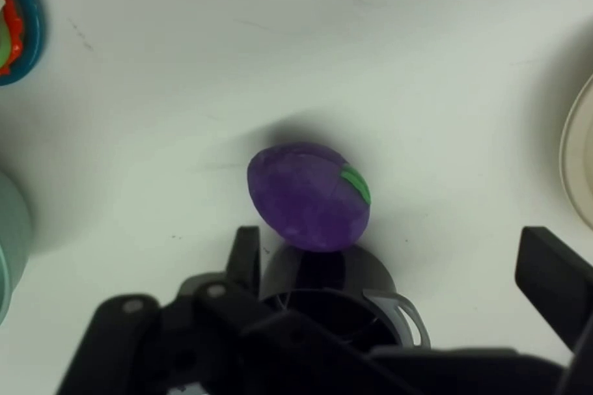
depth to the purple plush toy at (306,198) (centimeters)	30.7
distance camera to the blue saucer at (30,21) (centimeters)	32.8
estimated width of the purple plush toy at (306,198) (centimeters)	8.7
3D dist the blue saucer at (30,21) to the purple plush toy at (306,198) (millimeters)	225
